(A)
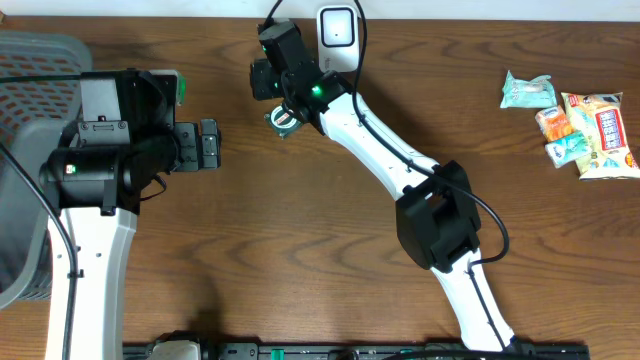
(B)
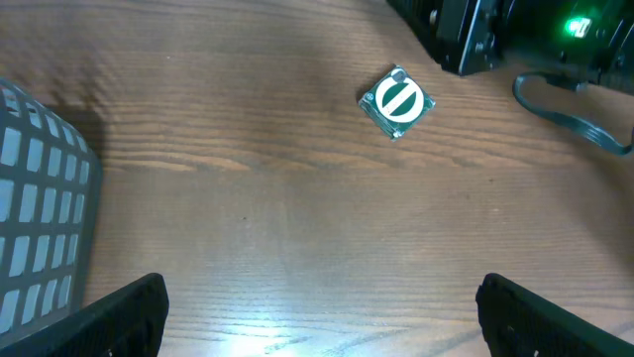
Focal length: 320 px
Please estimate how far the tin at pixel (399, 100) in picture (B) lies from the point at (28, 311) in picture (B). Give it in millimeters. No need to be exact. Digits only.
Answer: 383
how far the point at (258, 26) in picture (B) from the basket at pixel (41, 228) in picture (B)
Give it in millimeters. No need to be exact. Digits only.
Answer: 308
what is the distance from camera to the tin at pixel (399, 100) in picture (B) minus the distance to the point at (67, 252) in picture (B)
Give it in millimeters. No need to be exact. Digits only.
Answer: 89
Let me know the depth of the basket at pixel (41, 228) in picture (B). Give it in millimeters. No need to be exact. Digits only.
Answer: 241
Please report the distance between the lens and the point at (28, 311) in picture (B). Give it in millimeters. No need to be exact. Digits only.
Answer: 234
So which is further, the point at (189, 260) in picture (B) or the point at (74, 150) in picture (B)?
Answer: point at (189, 260) in picture (B)
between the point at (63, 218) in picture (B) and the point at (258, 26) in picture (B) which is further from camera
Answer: point at (258, 26) in picture (B)
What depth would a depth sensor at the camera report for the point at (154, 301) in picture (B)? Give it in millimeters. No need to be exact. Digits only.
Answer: 89
